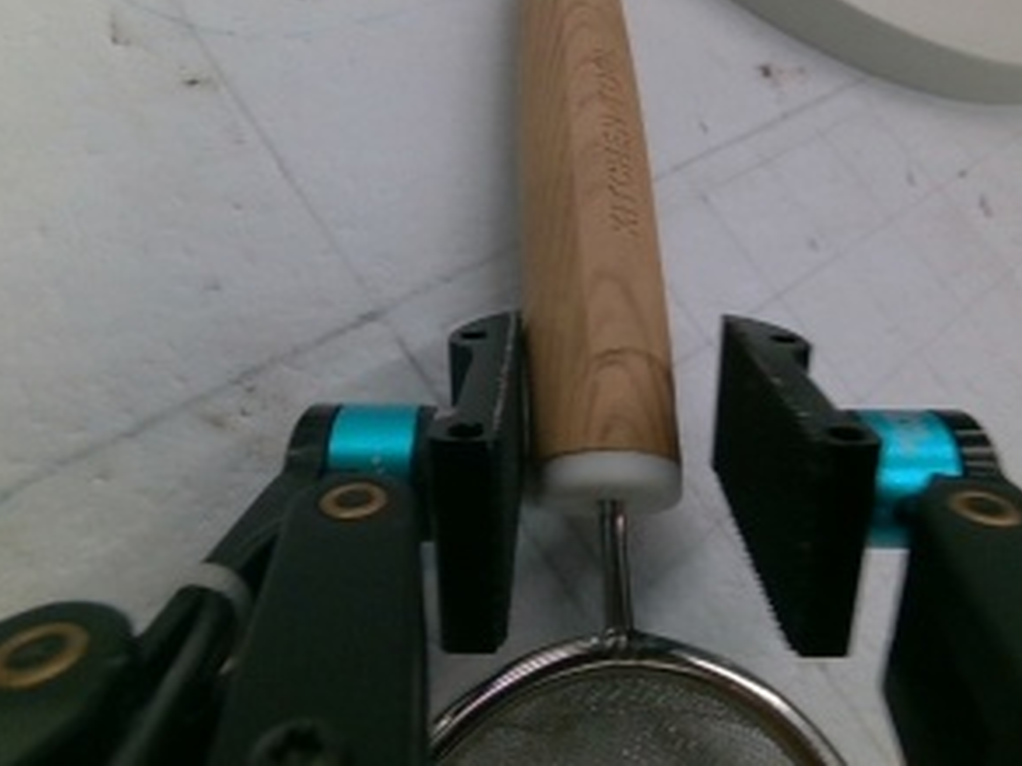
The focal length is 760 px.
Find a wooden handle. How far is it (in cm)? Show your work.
Position in the image: (593, 267)
Edges: (524, 223), (654, 213)
Apparent size = sqrt((654 - 524)^2 + (223 - 213)^2) = 130 px
Real size ≈ 1.7 cm
Distance from the camera = focal length * real size / apparent size = 760 * 1.7 / 130 = 9.9 cm
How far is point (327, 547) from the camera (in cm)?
6.2
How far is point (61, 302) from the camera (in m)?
0.10
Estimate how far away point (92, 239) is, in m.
0.10
